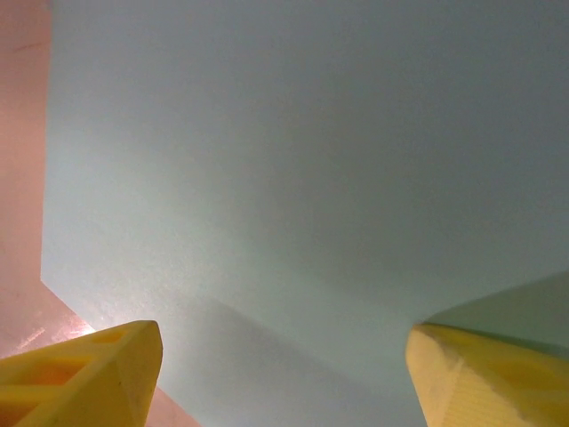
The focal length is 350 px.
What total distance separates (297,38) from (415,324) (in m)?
0.074

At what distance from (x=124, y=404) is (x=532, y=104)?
0.322 ft

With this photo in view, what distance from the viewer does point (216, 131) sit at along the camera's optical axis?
3.63 inches

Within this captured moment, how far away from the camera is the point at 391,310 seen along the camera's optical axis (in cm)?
9.1

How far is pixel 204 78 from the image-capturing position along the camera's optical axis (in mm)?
87

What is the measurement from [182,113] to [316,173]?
0.134 feet

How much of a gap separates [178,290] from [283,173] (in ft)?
0.222

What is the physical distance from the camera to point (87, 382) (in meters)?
0.062

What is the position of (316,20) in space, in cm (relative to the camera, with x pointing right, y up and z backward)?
(0.7, 3.9, -7.0)

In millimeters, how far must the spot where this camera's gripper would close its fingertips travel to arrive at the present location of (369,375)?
30

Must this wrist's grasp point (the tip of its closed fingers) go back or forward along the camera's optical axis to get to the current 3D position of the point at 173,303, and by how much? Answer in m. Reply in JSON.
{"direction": "forward", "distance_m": 0.039}

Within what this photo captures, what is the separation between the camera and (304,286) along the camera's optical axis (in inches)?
3.95

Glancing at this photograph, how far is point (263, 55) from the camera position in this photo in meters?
0.078

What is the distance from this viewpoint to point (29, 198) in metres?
0.151

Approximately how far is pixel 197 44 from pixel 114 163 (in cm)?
5.4

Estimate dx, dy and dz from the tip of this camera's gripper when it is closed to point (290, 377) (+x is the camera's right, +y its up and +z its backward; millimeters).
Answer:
(1, -23, -26)

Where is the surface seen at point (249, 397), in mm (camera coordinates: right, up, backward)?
(-13, -73, -138)

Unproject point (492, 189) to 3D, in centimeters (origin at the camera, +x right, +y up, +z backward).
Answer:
(4.2, 0.5, -6.8)

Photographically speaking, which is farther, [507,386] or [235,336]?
[235,336]

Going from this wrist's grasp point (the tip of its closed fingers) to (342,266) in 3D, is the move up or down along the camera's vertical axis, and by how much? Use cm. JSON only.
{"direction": "up", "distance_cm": 2.0}

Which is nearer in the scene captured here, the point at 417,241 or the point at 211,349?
the point at 417,241

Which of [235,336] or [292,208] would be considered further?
[235,336]

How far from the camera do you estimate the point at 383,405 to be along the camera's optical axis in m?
0.106

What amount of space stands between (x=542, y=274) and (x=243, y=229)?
72mm

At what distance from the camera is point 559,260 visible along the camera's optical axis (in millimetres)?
68

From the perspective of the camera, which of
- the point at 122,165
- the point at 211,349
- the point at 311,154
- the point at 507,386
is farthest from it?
the point at 211,349

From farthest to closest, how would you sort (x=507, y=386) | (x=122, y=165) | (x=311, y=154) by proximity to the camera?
(x=122, y=165) → (x=311, y=154) → (x=507, y=386)
